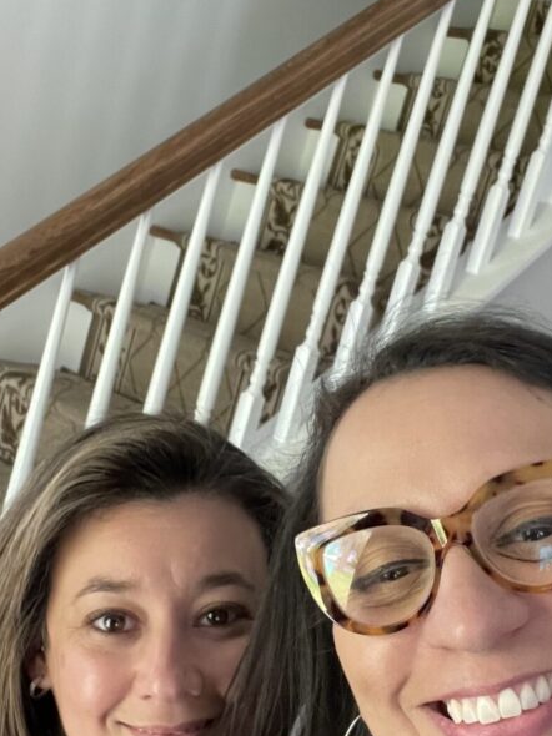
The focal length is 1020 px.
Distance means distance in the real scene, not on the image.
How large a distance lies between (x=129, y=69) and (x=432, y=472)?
2811 millimetres

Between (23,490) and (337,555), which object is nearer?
(337,555)

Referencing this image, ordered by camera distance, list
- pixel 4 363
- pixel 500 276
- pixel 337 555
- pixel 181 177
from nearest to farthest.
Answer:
1. pixel 337 555
2. pixel 181 177
3. pixel 500 276
4. pixel 4 363

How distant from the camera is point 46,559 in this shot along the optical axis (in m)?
1.13

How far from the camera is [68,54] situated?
322 cm

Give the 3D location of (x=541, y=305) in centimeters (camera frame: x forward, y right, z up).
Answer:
(271, 70, 17)

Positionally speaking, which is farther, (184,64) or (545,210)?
(184,64)

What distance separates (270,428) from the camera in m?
2.28

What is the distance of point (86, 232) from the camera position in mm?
1814

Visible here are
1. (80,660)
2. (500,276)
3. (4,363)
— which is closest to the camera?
(80,660)

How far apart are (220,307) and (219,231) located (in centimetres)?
35

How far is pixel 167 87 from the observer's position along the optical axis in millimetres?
3472

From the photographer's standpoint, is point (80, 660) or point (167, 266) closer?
point (80, 660)

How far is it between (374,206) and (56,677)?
87.4 inches

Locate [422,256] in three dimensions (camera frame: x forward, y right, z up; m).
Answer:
(2.92, 0.41, 0.31)

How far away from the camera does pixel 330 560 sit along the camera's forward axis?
831 millimetres

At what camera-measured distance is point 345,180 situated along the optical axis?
346 centimetres

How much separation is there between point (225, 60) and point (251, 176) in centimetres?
48

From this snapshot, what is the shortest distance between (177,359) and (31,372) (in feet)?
1.49

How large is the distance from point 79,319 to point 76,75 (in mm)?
733

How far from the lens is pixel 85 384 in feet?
10.1

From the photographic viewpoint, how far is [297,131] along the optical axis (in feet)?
11.9

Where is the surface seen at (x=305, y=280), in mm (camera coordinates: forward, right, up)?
(2911, 83, 242)
